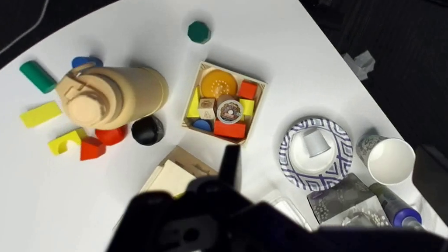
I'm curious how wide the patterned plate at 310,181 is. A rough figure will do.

~153 mm.

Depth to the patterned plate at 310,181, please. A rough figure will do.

~668 mm.

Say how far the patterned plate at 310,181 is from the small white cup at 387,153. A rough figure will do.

~162 mm.

